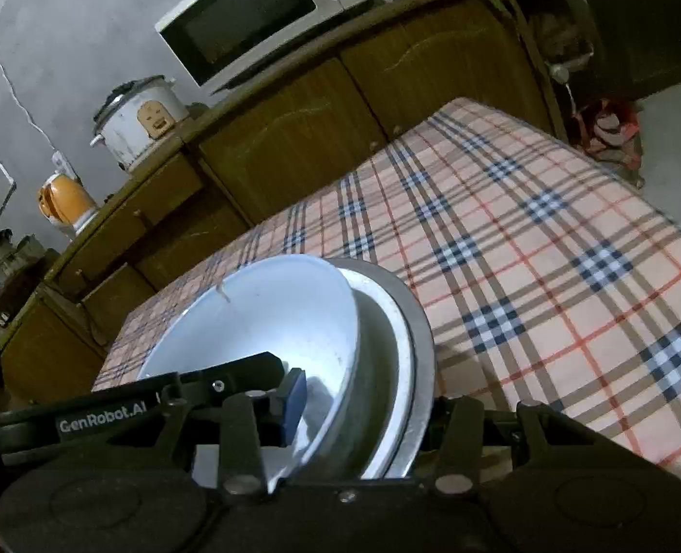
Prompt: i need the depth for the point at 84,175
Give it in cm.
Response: Around 120.1 cm.

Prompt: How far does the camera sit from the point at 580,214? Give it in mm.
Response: It's roughly 263 mm from the lens.

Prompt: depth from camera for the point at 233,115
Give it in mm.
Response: The point at 233,115 sits about 683 mm away.

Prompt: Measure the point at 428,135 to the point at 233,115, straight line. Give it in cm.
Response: My estimate is 40.1 cm.

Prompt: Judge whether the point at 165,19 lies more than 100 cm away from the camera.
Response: No

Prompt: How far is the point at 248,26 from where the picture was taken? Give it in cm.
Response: 63.0 cm, roughly.

